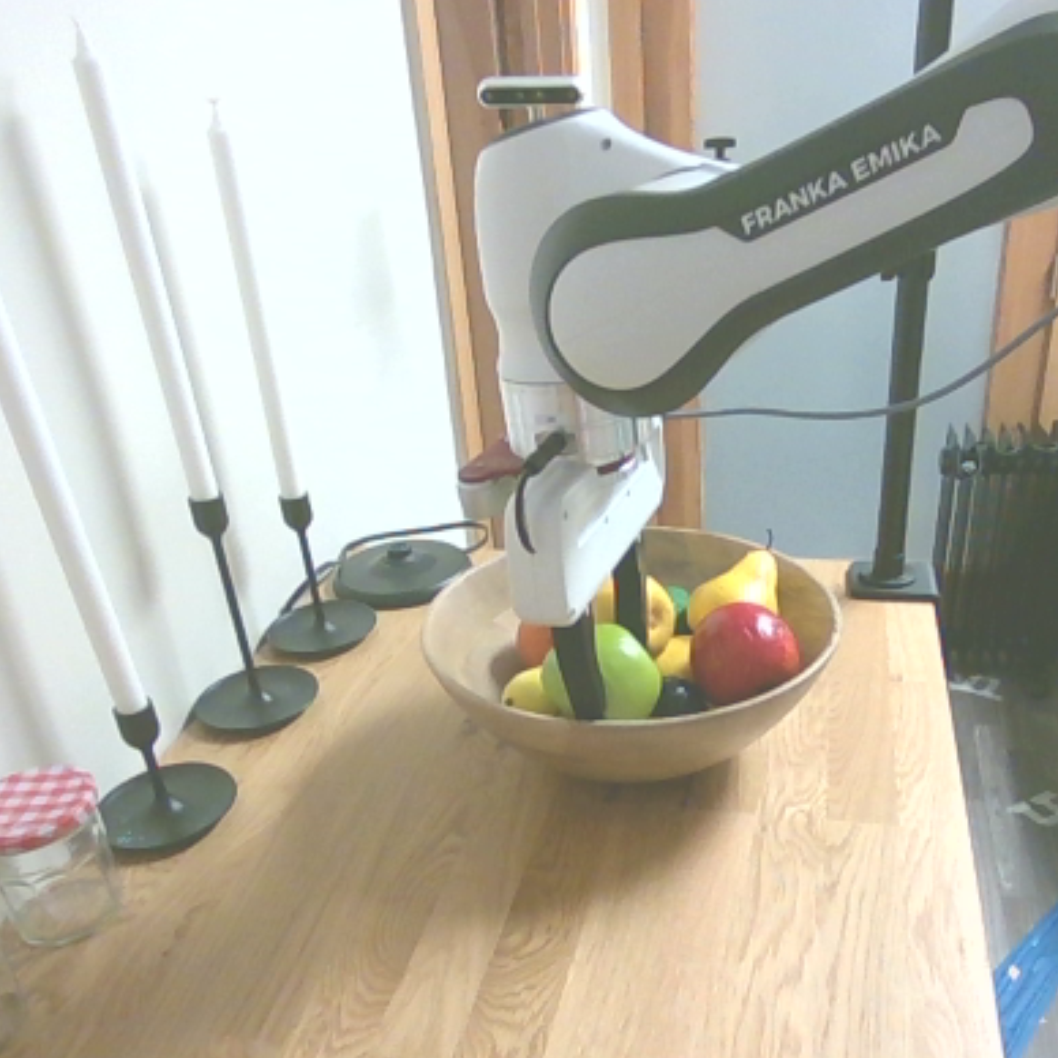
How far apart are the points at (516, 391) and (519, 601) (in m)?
0.119
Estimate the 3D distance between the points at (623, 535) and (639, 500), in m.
0.039
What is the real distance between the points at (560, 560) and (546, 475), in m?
0.049
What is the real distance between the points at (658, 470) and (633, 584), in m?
0.080
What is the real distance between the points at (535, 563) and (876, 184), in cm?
25.8
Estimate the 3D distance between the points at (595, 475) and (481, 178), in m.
0.169
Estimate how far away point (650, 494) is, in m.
0.726
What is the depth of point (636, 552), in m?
0.728
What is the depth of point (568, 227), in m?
0.474
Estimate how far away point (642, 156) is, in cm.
54.4
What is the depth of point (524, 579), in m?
0.598
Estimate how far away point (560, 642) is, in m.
0.661
